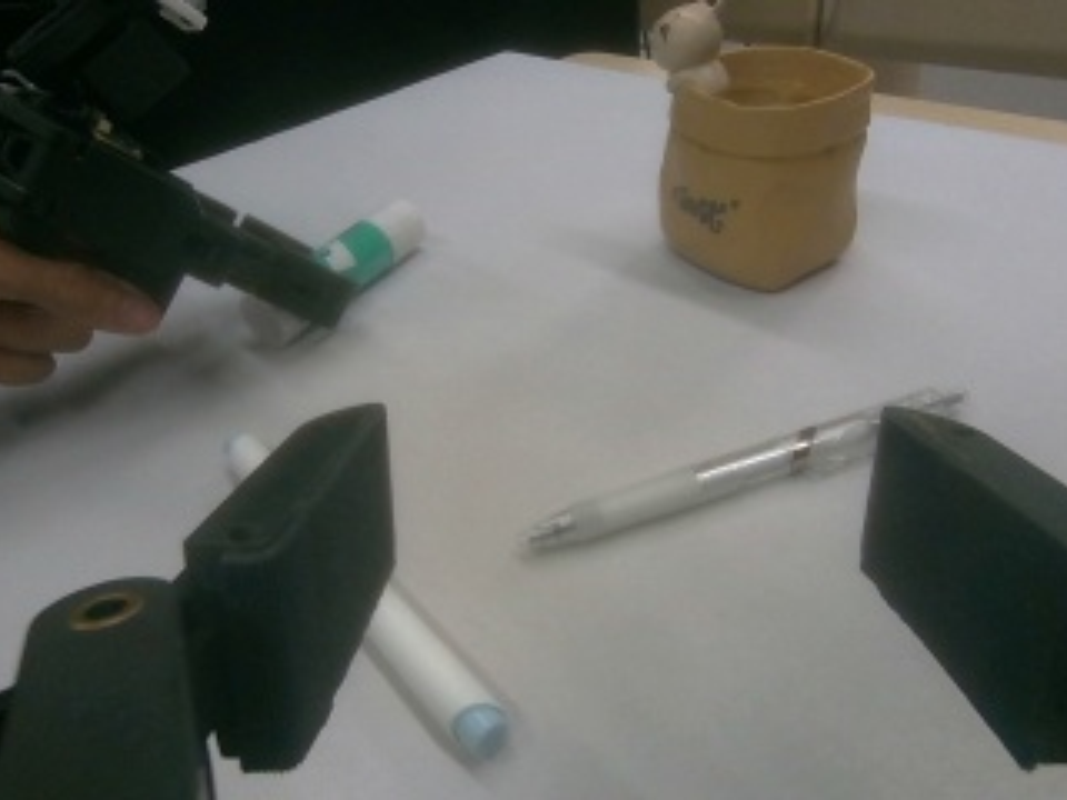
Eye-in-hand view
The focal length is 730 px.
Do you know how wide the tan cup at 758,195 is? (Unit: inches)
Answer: 3.0 inches or so.
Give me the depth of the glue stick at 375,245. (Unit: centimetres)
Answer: 33.6 centimetres or so.
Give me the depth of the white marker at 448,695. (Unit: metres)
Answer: 0.171 metres or so.
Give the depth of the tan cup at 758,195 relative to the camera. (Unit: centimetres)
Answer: Roughly 27.7 centimetres.
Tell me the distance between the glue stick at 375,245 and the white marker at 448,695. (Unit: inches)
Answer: Best guess: 8.9 inches.
